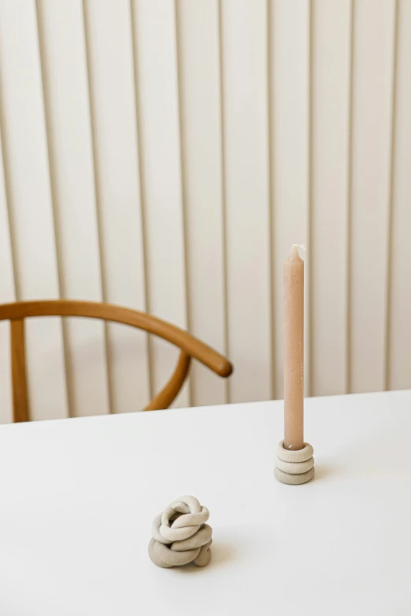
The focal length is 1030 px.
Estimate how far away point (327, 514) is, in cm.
110.3
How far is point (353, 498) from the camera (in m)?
1.133
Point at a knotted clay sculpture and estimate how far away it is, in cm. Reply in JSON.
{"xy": [181, 535], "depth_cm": 101.0}
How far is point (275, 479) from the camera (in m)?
1.179
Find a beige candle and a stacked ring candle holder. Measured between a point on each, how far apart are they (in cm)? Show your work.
Beige candle: pixel (294, 351), depth ≈ 111.9 cm
Stacked ring candle holder: pixel (294, 464), depth ≈ 115.2 cm
Difference across the image ≈ 12.9 cm
Depth difference = 115.2 - 111.9 = 3.3 cm
Distance = √(difference across the image² + depth difference²) = √(12.9² + 3.3²) = 13.3 cm
